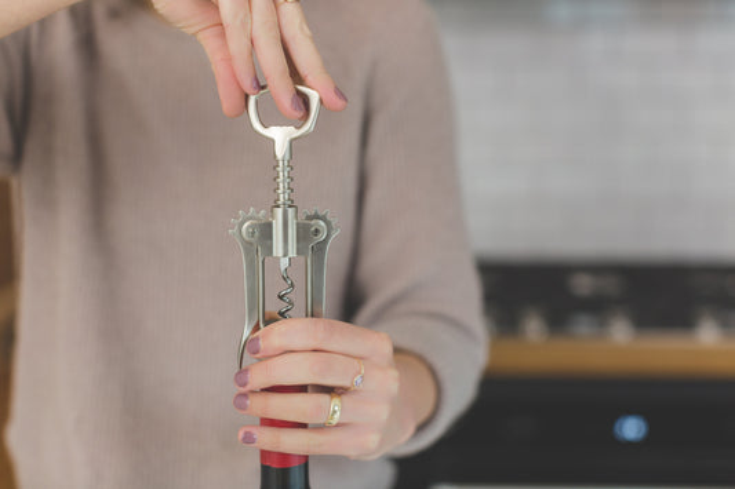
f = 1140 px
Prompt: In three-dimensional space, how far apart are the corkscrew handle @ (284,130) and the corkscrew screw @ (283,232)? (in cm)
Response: 6.1 centimetres.

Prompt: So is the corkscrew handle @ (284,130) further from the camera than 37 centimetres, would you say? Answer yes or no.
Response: Yes.

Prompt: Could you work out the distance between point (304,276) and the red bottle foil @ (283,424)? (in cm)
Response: 8.9 centimetres.

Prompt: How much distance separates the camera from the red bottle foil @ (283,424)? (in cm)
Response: 67.3 centimetres.

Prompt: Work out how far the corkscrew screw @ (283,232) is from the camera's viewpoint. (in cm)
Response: 64.8 centimetres.

